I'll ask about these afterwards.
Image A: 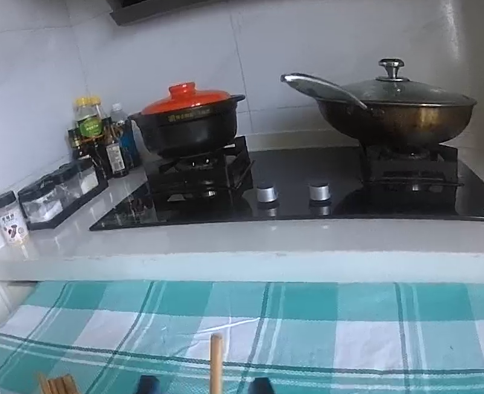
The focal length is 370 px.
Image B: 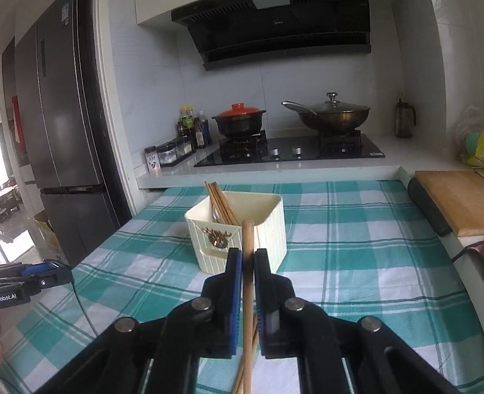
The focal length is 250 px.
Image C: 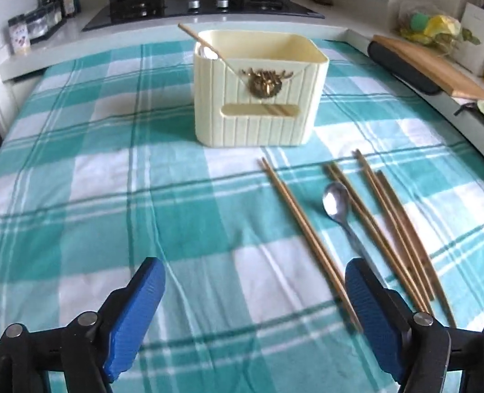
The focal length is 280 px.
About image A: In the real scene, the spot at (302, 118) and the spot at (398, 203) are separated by 480 mm, point to point.
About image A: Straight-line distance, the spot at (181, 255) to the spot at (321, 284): 201 mm.
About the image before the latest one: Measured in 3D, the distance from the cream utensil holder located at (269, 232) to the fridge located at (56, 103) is 1238 mm.
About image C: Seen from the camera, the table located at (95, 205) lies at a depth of 292 mm.
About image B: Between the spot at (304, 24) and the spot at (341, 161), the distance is 683 mm.
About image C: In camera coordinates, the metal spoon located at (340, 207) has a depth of 298 mm.
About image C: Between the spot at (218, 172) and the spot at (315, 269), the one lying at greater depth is the spot at (218, 172).
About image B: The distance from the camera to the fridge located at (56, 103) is 933 mm.
